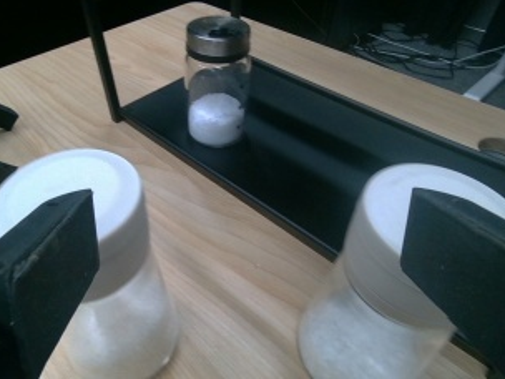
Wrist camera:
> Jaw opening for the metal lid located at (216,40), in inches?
roughly 1.9 in
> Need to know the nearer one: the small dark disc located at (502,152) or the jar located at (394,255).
The closer one is the jar.
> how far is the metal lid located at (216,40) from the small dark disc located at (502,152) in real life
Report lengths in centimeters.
That's roughly 30.3 cm.
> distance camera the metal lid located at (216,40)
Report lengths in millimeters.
269 mm, roughly.
